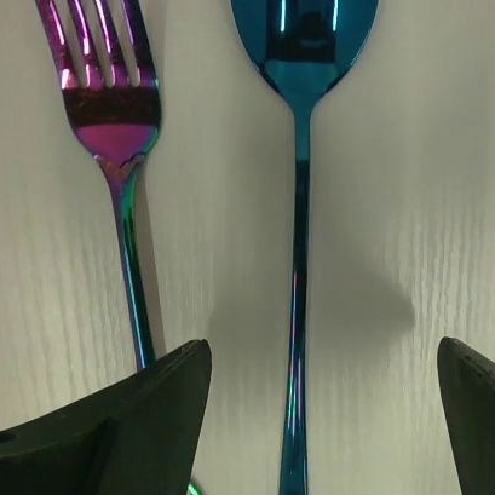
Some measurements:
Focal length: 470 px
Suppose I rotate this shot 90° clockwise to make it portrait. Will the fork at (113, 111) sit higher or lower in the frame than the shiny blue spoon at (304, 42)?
higher
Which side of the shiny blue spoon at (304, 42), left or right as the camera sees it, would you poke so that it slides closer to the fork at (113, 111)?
right
